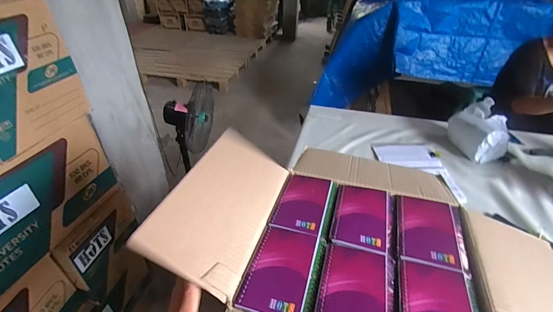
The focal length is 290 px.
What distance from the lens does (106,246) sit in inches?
41.50

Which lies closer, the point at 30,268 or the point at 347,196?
the point at 347,196

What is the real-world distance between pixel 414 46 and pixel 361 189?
2434mm

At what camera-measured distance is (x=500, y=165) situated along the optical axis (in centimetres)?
114.7

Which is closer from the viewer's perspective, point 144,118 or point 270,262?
point 270,262

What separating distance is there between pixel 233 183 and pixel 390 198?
0.895 ft

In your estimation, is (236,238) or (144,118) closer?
(236,238)

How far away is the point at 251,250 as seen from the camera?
0.417 meters

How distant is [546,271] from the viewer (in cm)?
41.5

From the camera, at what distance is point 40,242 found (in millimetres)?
828

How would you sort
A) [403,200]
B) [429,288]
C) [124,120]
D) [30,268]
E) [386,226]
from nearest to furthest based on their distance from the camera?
[429,288] < [386,226] < [403,200] < [30,268] < [124,120]

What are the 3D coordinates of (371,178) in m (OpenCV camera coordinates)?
(0.183, 0.044, 0.563)

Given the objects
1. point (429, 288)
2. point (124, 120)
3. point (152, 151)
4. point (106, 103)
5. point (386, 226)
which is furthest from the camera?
point (152, 151)

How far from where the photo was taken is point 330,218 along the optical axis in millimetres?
474

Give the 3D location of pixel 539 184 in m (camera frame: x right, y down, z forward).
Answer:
(0.944, 0.102, 1.048)

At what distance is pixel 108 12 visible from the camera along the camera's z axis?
95.2 cm

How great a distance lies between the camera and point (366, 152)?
115.2cm

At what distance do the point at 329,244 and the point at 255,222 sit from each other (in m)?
0.116

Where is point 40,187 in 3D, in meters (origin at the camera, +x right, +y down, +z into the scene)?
(-0.643, 0.085, 0.794)

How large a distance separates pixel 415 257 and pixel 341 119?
1.106 m

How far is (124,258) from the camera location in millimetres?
1150

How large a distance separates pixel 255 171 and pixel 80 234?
76.9cm

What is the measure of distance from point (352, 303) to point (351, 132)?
1.089 meters
